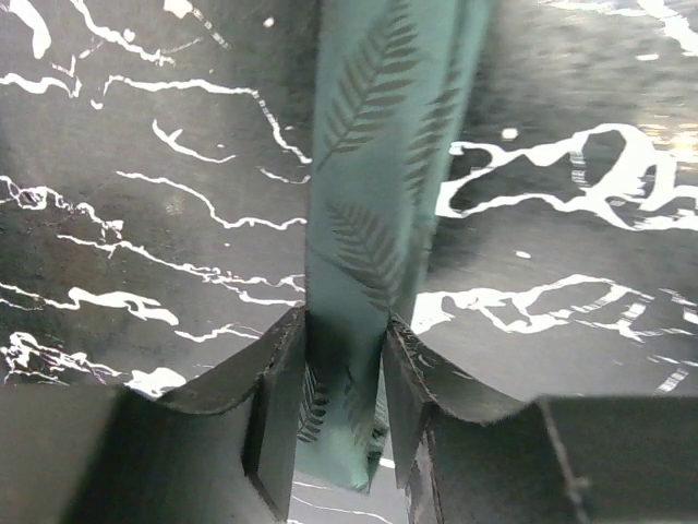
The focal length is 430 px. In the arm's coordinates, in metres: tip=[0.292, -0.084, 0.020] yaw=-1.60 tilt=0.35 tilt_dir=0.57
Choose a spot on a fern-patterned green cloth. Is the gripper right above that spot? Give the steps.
Fern-patterned green cloth: at (398, 59)
Going straight down, the gripper lands at: (345, 321)
Error right in the image ≈ 0.013 m
Error up in the image ≈ 0.082 m
Image right, in the arm's axes = (cos(yaw), sin(yaw)) = (cos(-1.60), sin(-1.60)) = (-0.029, -1.000)
Image up, in the arm's axes = (-sin(yaw), cos(yaw)) = (1.000, -0.029)
Move = error right · image right + error up · image up = 0.013 · (-0.029, -1.000) + 0.082 · (1.000, -0.029) = (0.082, -0.015) m
Target = tip + move = (0.292, -0.084) + (0.082, -0.015) = (0.374, -0.099) m
Distance to move = √(0.082² + (-0.015)²) = 0.083 m
Lined up (within 0.02 m)? 0.083 ≥ 0.02, so no
